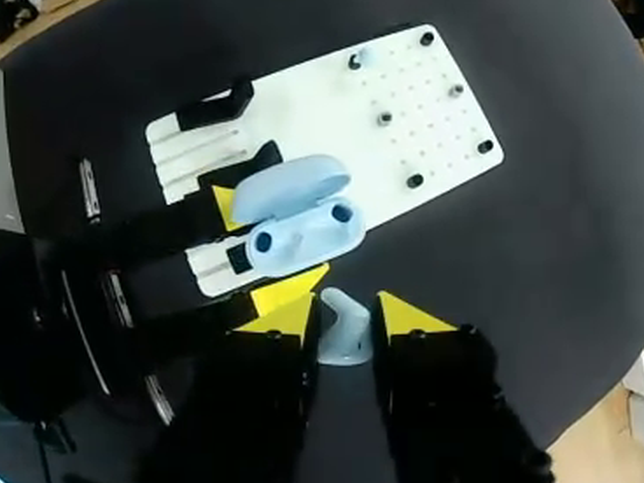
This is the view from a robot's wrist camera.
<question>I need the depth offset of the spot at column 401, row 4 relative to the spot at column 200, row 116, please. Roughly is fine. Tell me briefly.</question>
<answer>It's 5cm farther away.</answer>
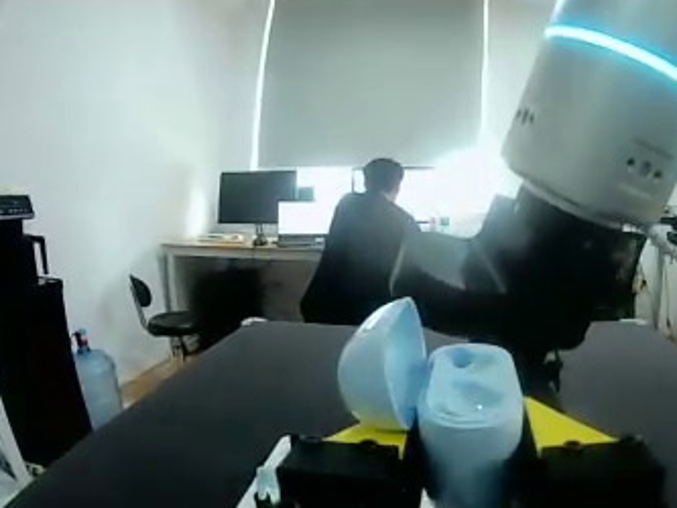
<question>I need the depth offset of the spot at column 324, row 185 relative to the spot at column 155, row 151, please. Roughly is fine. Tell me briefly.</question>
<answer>It's 49cm farther away.</answer>
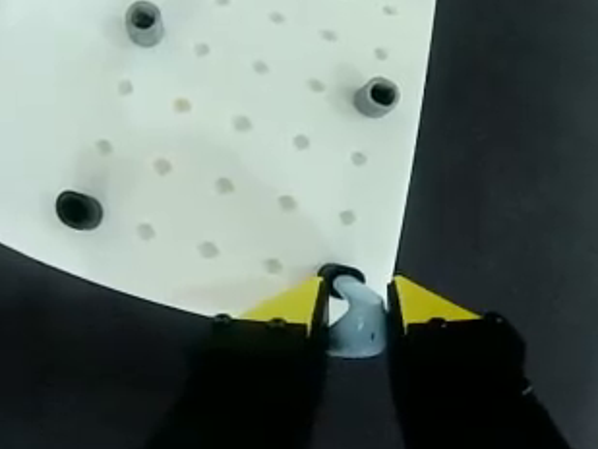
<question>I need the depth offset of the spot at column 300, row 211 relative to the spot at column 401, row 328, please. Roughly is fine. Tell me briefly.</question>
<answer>It's 4cm farther away.</answer>
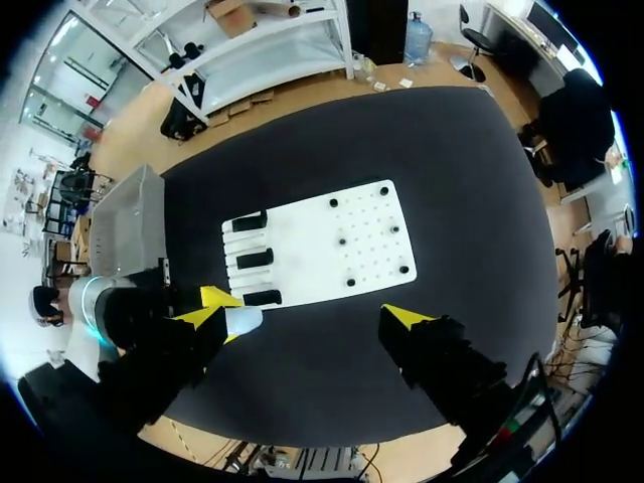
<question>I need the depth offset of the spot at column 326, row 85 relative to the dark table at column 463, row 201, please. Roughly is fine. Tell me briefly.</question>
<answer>It's 94cm farther away.</answer>
